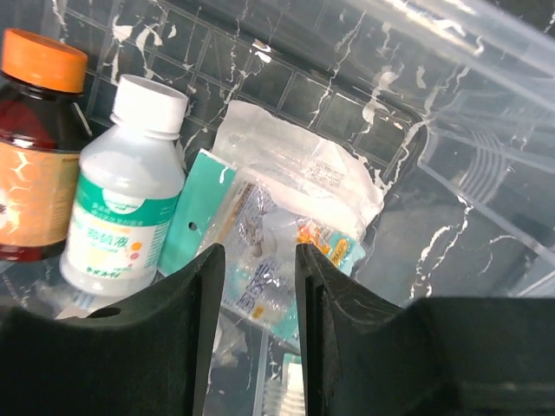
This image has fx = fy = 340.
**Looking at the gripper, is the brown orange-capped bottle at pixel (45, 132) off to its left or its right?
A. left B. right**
A.

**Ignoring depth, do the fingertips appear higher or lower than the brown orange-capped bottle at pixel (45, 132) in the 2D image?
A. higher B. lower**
B.

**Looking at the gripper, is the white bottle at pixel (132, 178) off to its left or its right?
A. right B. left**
B.

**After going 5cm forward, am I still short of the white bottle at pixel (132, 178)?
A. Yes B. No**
B.

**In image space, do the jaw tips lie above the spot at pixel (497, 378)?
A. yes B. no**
A.

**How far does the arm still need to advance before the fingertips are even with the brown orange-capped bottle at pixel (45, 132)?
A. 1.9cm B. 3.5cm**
B.

